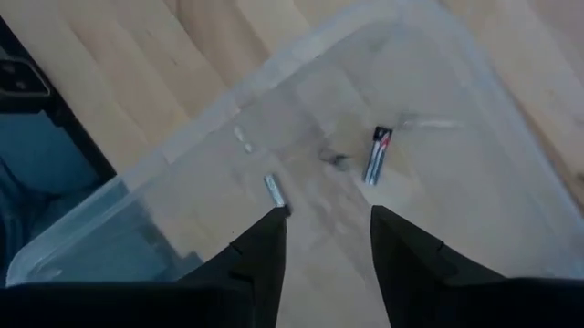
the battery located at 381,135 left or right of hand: Right.
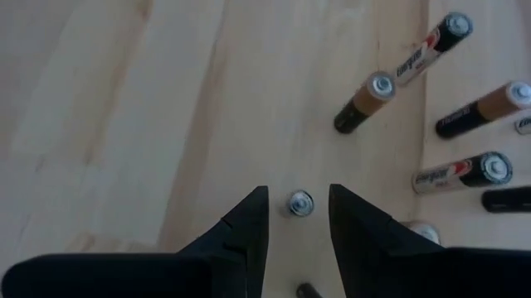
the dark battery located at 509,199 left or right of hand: Right.
